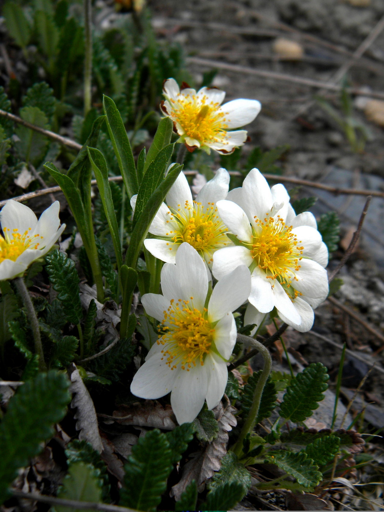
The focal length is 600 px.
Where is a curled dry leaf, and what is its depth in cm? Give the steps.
Pixel: (84, 410)
Edge pixels: (71, 364), (98, 452)
Span in pixels = sqrt((98 - 71)^2 + (452 - 364)^2) = 92 px
True span: about 1.7 cm
Depth = focal length * true span / span in pixels = 600 * 1.7 / 92 = 11.1 cm
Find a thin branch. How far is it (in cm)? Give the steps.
Pixel: (353, 240)
Edge pixels: (330, 281), (371, 196)
Span in pixels = sqrt((371 - 330)^2 + (281 - 196)^2) = 94 px
True span: about 2.0 cm
Depth = focal length * true span / span in pixels = 600 * 2.0 / 94 = 12.8 cm
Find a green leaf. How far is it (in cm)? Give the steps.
Pixel: (106, 198)
Edge pixels: (93, 147), (119, 269)
Span in pixels = sqrt((119 - 93)^2 + (269 - 147)^2) = 125 px
True span: about 2.4 cm
Depth = focal length * true span / span in pixels = 600 * 2.4 / 125 = 11.5 cm
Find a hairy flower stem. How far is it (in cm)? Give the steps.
Pixel: (256, 394)
Edge pixels: (239, 458), (260, 343)
Span in pixels = sqrt((260 - 239)^2 + (458 - 343)^2) = 117 px
True span: about 2.2 cm
Depth = focal length * true span / span in pixels = 600 * 2.2 / 117 = 11.3 cm
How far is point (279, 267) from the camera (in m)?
0.119
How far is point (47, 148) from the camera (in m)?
0.157
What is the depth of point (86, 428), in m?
0.111
